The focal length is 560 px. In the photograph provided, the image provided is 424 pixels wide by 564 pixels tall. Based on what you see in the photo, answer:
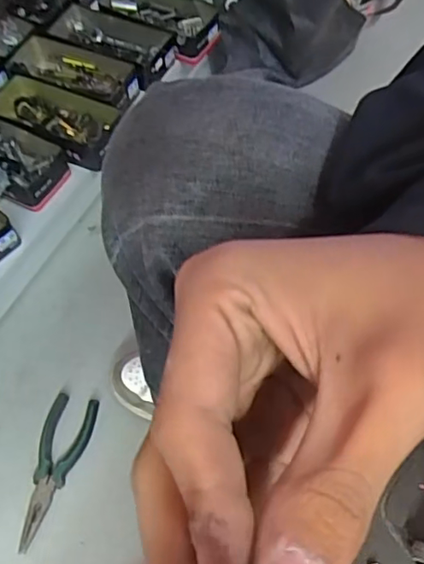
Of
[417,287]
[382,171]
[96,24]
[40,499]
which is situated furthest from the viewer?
[96,24]

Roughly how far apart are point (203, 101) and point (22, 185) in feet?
2.015

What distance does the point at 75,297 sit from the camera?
825 millimetres

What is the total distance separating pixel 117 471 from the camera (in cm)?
68.9

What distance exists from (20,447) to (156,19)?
29.78 inches

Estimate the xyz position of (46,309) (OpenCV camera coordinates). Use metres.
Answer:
(-0.240, 0.041, 0.817)

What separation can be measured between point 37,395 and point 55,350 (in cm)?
6.5

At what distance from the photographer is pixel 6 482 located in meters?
0.690

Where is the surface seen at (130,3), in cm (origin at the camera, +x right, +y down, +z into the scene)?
(-14.4, -49.1, 103.5)

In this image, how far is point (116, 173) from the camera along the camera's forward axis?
24.7 centimetres

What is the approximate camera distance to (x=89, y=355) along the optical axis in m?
0.763

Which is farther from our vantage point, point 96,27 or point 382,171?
point 96,27

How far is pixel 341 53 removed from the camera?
1.038 m

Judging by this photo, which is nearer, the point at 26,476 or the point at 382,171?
the point at 382,171

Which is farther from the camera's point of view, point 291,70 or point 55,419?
point 291,70

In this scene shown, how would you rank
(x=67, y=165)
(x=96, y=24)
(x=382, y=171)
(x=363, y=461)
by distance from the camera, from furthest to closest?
(x=96, y=24) > (x=67, y=165) > (x=382, y=171) > (x=363, y=461)

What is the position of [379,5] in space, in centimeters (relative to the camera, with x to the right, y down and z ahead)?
(33.6, -55.3, 115.9)

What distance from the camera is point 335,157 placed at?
232mm

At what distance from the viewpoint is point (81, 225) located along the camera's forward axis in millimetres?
907

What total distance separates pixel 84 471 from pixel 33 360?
6.63 inches

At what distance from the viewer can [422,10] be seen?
112.7cm

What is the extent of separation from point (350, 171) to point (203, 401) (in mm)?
123
